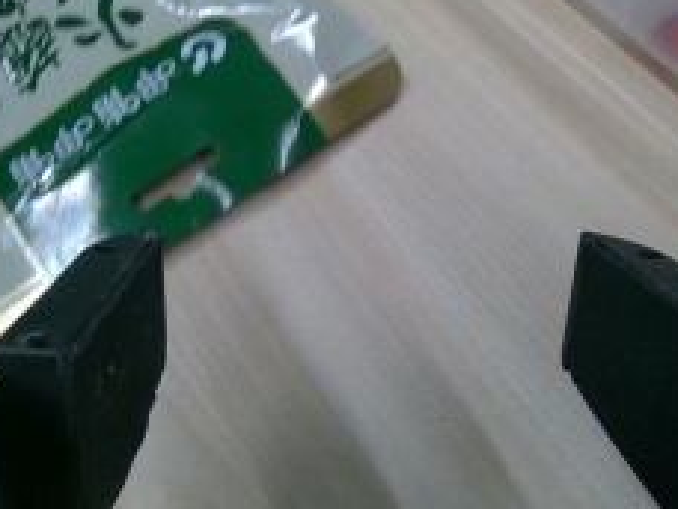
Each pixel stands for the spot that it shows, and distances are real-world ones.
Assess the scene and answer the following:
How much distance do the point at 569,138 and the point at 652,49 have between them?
33mm

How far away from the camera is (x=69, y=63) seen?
0.167m

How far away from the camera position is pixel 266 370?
13.8cm

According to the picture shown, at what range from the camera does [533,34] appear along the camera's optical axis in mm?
181

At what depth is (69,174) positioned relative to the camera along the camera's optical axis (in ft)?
0.512

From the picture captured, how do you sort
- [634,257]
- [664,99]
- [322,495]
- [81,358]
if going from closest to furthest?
[81,358] < [634,257] < [322,495] < [664,99]

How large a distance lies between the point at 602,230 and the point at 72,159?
0.422 feet

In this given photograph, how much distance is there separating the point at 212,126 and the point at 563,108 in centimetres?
9.0

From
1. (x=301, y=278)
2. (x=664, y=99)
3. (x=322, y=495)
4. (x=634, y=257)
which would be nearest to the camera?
(x=634, y=257)

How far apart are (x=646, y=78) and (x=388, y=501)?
127 mm

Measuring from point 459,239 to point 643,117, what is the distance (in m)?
0.061

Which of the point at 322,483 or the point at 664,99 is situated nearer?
the point at 322,483

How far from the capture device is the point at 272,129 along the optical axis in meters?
0.160

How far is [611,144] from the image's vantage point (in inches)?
6.46

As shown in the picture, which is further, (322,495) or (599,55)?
(599,55)

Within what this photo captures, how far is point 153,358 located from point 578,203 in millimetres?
109

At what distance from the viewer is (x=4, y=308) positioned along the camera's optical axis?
145 mm

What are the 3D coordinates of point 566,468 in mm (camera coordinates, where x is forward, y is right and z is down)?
(129, 44, 41)

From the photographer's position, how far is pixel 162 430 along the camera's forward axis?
5.24 inches

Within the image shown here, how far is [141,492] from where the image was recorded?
12.8 cm

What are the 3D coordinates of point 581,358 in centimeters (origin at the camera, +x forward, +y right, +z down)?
(9.7, 3.5, 1.5)

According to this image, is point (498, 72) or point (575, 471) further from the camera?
point (498, 72)

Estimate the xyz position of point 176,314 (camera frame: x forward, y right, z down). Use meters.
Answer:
(0.144, -0.037, 0.013)
